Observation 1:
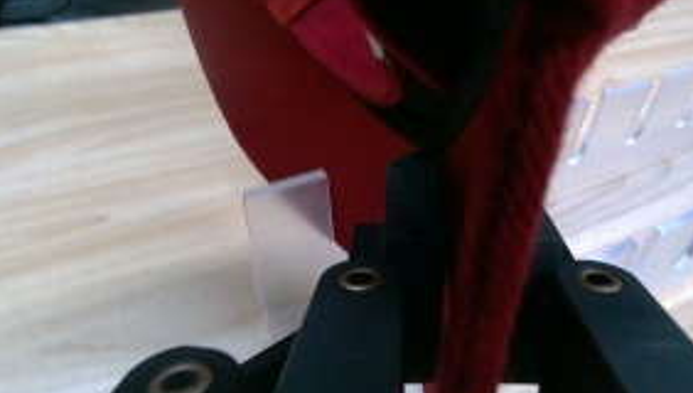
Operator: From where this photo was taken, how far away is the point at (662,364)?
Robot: 5.6 cm
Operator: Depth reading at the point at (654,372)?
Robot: 5.5 cm
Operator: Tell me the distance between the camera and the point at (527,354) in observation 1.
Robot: 8.0 cm
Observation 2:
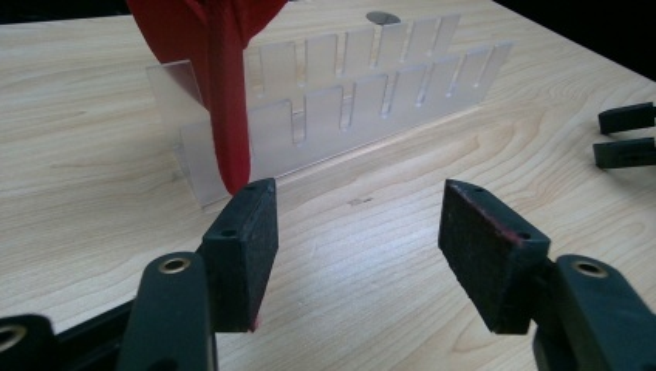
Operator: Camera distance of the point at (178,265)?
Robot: 7.2 cm
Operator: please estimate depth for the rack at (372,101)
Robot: 28.8 cm
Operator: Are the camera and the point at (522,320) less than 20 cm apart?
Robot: yes
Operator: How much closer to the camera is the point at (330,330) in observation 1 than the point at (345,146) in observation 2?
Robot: 24.4 cm
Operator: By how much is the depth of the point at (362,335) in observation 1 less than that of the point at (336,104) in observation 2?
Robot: 20.3 cm
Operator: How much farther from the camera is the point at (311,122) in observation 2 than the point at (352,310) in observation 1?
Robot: 19.8 cm
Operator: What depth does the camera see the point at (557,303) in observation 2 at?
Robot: 6.7 cm
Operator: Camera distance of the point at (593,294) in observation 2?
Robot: 6.1 cm
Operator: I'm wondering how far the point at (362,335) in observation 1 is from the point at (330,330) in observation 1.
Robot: 0.4 cm
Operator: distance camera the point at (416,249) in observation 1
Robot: 7.9 cm
